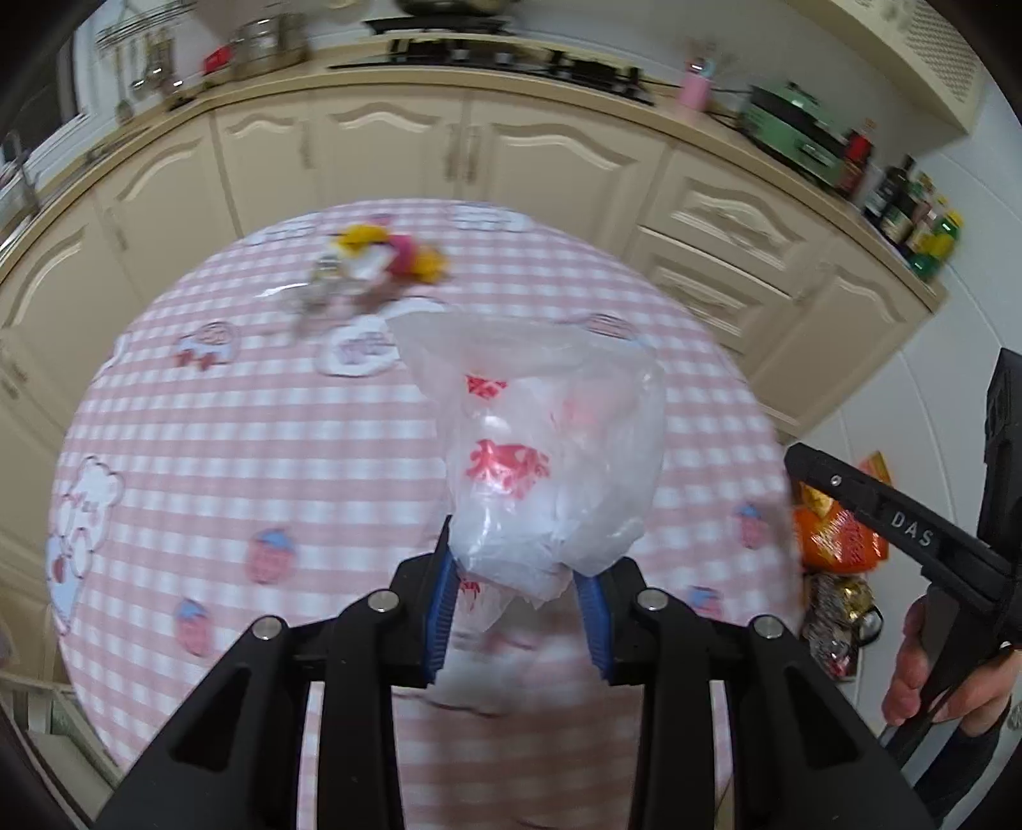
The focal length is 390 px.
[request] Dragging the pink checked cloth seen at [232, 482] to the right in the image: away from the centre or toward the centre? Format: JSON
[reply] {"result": "toward the centre"}
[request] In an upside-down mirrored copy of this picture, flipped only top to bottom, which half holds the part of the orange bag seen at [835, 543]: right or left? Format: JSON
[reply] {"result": "right"}
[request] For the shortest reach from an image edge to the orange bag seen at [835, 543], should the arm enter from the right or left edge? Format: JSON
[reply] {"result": "right"}
